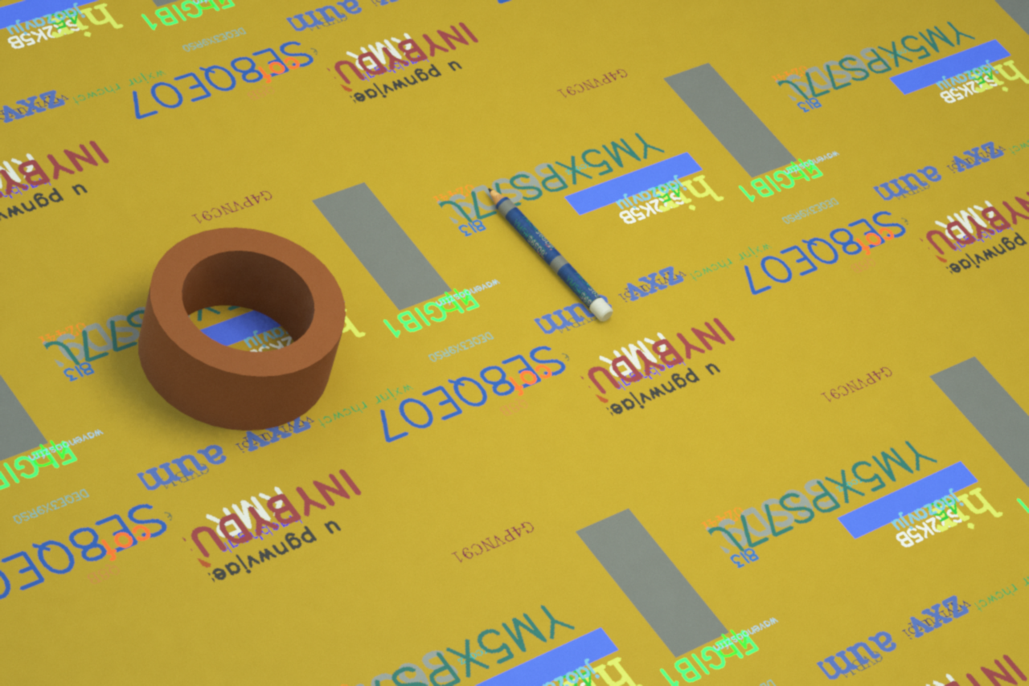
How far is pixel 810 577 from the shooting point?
5.850 feet

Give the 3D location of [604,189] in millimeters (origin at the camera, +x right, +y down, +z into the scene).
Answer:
(56, -97, 1953)

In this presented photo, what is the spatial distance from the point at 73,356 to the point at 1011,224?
63.3cm

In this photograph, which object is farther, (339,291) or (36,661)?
(339,291)

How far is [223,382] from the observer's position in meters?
1.73

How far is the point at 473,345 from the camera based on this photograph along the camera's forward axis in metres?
1.84

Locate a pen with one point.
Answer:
[551,256]

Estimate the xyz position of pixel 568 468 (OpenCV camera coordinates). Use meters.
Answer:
(0.031, 0.073, 1.795)

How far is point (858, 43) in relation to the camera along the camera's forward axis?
210.3 cm

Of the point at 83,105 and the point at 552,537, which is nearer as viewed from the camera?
the point at 552,537

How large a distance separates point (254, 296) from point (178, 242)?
6.2 centimetres

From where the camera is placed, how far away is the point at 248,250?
5.849 ft

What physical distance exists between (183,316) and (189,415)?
58 millimetres

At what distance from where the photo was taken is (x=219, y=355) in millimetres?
1726

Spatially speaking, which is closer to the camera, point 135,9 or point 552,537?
point 552,537

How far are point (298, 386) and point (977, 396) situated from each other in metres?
0.44

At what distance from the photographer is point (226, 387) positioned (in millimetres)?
1729

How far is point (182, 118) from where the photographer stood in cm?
190.8
